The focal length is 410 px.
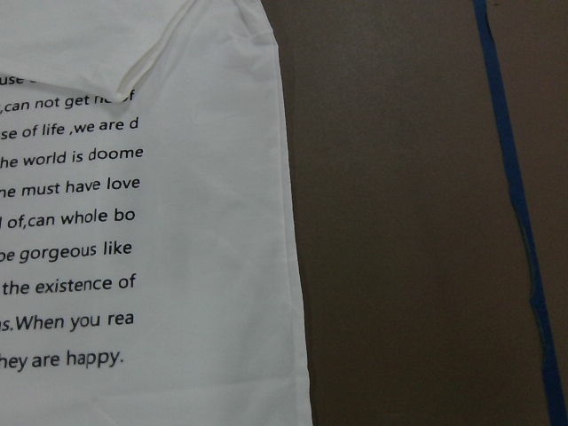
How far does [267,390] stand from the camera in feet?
0.79

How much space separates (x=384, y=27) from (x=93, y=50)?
0.22m

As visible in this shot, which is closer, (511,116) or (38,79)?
(511,116)

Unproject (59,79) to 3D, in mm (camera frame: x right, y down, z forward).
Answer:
(-167, -98, 302)

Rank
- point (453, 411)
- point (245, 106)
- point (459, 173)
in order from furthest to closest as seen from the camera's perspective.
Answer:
point (245, 106)
point (459, 173)
point (453, 411)

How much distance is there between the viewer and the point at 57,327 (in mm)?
258

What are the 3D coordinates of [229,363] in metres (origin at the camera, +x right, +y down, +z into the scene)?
(-0.033, 0.091, 0.247)

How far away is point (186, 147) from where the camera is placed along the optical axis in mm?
287

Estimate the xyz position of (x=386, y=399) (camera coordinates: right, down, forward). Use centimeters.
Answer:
(5.9, 10.9, 23.8)

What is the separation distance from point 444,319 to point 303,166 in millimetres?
131

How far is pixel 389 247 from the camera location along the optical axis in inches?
10.32

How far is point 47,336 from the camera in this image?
25.7 cm

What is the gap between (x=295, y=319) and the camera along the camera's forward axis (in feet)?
0.83

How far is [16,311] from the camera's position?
26.2 centimetres

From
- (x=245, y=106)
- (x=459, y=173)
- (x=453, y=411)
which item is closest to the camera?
(x=453, y=411)

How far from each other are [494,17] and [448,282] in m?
0.20

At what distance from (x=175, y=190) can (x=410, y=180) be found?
0.519ft

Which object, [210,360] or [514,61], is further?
[514,61]

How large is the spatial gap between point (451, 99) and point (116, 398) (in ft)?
0.96

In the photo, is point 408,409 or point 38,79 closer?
point 408,409

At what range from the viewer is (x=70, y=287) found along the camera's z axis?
0.869 feet

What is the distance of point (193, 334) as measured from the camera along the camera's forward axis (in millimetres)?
253

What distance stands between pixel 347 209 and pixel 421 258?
0.06m
